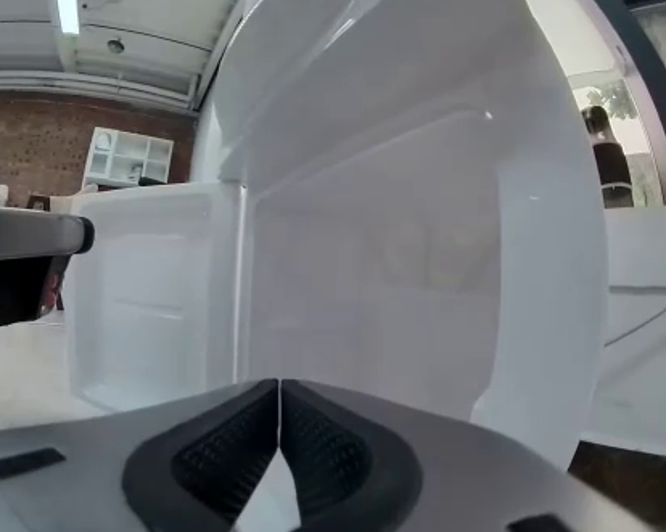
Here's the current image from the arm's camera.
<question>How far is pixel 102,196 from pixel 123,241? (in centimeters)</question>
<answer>7.6</answer>
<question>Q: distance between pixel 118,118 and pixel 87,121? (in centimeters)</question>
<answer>42.1</answer>
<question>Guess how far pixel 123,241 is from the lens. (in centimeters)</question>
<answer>27.2</answer>
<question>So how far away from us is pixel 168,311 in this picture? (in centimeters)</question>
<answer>28.7</answer>
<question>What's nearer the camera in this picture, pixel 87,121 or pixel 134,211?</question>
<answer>pixel 134,211</answer>
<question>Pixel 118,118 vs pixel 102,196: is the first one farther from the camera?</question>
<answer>yes</answer>
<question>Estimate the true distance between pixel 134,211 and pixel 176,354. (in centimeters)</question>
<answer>21.4</answer>
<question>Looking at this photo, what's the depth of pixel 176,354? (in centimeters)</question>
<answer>29.0</answer>
